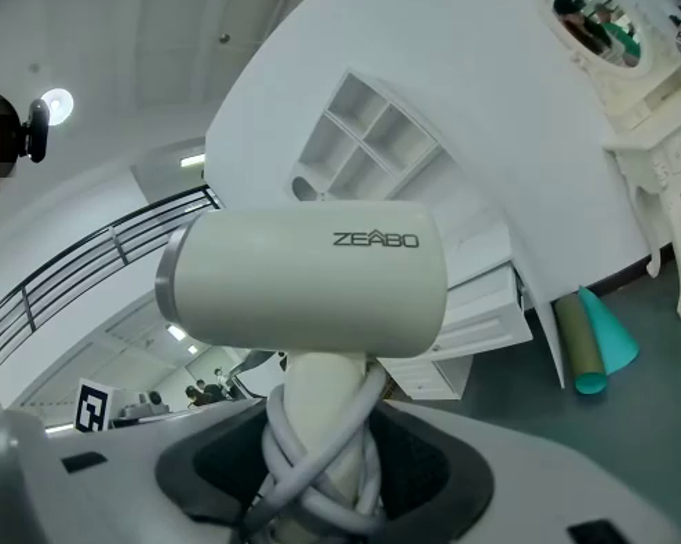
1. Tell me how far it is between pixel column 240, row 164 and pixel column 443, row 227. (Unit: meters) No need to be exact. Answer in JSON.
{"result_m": 2.3}
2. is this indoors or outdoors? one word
indoors
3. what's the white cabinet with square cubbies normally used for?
storing or displaying things
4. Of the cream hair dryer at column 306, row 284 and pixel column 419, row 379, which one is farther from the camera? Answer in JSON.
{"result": "pixel column 419, row 379"}
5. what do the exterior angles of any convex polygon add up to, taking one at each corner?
they always add up to 360 degrees.
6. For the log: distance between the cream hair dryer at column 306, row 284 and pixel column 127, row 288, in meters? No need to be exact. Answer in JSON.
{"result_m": 2.9}
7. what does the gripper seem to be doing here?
it seems to be handling a hair dryer with its cord wrapped around the handle.
